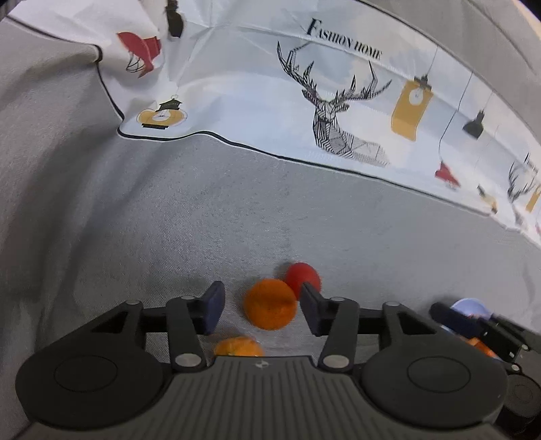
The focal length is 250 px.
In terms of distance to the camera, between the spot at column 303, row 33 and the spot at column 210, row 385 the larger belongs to the spot at column 303, row 33.
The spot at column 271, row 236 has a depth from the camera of 23.1 centimetres.
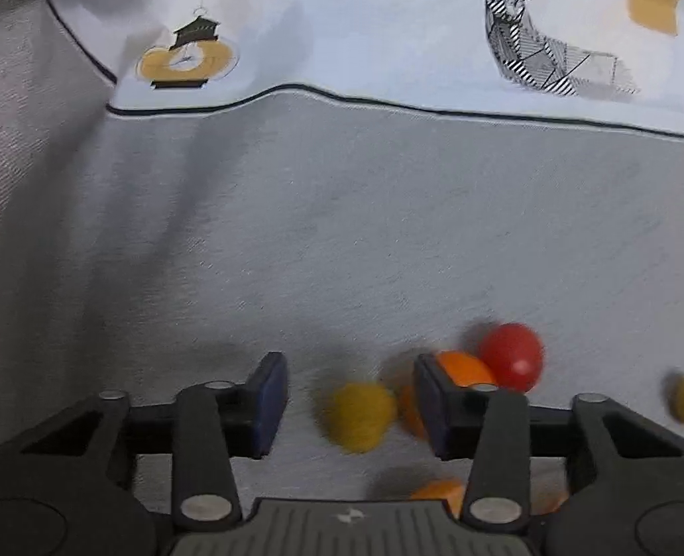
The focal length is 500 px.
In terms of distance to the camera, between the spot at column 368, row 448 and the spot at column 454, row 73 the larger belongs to the spot at column 454, row 73.
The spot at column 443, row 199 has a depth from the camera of 24.8 centimetres.
